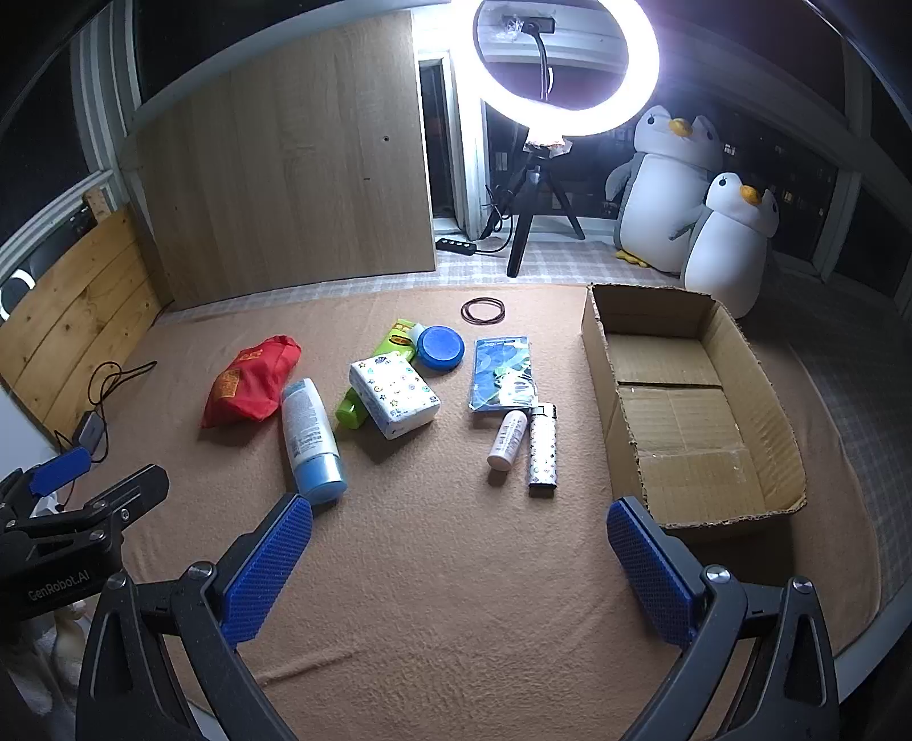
Which is horizontally closer to the image's right edge, the blue packet at pixel (x=505, y=374) or the blue cap at pixel (x=320, y=479)? Format: JSON
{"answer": "the blue packet"}
If this image were projected onto a thin translucent screen, which side of the patterned lighter would the red pouch seem to be on, left or right, to someone standing behind the screen? Format: JSON
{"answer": "right"}
A box must be placed so both the patterned lighter and the blue cap at pixel (x=320, y=479) are to its left in the image. Which one should it sit just beside, the patterned lighter or the blue cap at pixel (x=320, y=479)? Format: JSON
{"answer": "the patterned lighter"}
Is the red pouch the wrong answer to 'which is more to the right in this image, the red pouch or the blue round lid?'
Format: JSON
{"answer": "yes"}
